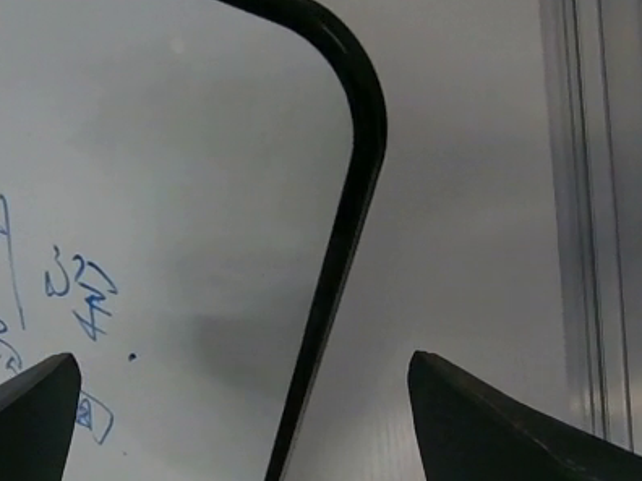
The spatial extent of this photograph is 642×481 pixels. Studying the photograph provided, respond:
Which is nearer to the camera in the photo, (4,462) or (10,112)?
(4,462)

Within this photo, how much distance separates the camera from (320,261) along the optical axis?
146mm

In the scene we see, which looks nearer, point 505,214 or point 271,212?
point 271,212

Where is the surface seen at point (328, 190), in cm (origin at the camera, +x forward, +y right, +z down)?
(13.6, 0.1, -1.0)

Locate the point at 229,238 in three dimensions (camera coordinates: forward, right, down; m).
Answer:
(0.158, -0.023, 0.000)

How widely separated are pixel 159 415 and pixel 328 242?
0.12 metres

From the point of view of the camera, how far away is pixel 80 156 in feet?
0.57

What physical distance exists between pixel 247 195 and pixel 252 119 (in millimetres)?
19

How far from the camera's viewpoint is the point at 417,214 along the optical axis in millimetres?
316

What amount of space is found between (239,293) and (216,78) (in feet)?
0.19

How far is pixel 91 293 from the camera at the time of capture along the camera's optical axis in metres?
0.20

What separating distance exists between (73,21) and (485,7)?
224 mm

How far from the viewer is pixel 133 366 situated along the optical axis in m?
0.21

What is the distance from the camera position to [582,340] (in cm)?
30.3

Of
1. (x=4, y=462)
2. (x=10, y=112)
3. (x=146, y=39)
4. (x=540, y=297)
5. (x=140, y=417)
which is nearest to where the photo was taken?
(x=4, y=462)

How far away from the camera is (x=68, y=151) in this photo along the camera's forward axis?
0.18 meters

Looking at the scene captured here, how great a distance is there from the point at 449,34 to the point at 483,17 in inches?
0.66

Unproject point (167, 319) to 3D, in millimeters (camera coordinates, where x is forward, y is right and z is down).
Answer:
(189, -47, 24)

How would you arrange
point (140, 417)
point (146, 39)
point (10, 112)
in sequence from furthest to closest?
point (140, 417) > point (10, 112) > point (146, 39)

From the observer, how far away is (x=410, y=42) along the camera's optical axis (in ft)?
1.07

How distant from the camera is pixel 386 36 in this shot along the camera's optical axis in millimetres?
330

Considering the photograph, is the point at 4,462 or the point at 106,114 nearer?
the point at 4,462

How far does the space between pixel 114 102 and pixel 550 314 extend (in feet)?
0.72
